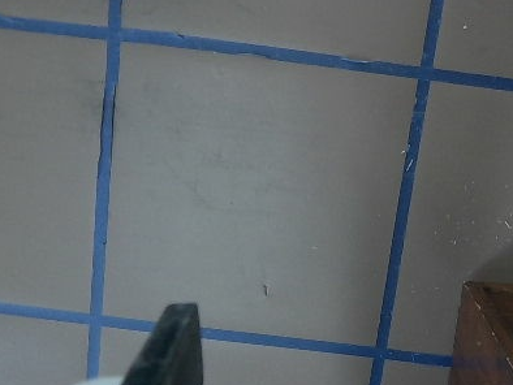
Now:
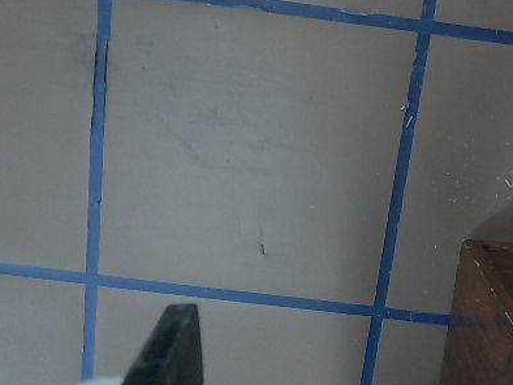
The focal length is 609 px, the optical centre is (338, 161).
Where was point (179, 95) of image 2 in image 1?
[184, 139]
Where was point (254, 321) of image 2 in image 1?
[257, 363]
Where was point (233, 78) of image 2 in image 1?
[238, 123]
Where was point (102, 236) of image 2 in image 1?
[106, 277]
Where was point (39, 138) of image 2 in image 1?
[47, 181]
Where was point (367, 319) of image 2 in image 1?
[369, 360]
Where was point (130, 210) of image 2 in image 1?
[135, 251]
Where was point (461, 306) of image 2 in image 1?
[463, 348]
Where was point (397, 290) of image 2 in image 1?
[399, 331]
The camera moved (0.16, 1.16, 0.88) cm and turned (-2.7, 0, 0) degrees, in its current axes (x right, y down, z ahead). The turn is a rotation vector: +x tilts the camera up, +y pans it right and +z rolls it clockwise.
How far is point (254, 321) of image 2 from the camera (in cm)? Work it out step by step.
In image 1: (257, 363)
Lens distortion: small
Corrected for the turn = (257, 363) rotated by (2.7, 0, 0) degrees = (258, 332)
Shift in y = 332 − 321 = 11 px
Pixels from centre = 332 − 161 = 171 px
Depth = (focal length × move down − pixels from centre × move ahead) / shift = (609 × 1.16 − 171 × 0.88) / 11 = (706.44 − 150.48) / 11 = 555.96 / 11 = 50.5 cm
